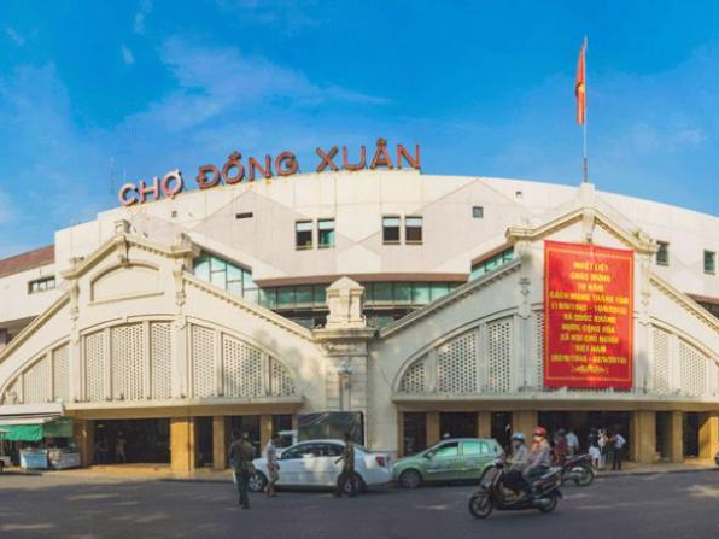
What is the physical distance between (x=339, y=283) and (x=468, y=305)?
548 centimetres

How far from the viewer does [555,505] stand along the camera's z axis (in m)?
19.8

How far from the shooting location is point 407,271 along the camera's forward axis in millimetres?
45478

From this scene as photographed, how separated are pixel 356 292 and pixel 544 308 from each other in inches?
311

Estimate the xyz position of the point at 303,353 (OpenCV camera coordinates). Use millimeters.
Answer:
(-2280, 3434, 35711)

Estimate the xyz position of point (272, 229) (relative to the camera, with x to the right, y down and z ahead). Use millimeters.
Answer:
(-4652, -2119, 46735)

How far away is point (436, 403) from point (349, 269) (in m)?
12.1

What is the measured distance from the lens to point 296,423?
116 feet

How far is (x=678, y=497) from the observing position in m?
22.6

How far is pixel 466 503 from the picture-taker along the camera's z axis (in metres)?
22.3

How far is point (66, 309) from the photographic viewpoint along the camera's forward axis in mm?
41448

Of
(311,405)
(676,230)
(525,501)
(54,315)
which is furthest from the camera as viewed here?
(676,230)

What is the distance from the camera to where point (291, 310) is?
4776 centimetres

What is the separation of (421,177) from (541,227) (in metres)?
11.1

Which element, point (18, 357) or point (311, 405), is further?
point (18, 357)

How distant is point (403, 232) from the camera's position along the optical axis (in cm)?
4585

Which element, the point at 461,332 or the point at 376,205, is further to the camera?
the point at 376,205

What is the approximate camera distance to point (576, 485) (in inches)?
1081

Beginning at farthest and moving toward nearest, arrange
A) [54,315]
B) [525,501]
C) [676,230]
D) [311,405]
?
[676,230]
[54,315]
[311,405]
[525,501]

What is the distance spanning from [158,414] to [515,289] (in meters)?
16.1

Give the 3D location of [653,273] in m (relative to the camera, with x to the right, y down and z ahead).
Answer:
(13.12, 0.16, 39.06)

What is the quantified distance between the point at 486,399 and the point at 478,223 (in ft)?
44.2

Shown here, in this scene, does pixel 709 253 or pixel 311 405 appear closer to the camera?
pixel 311 405
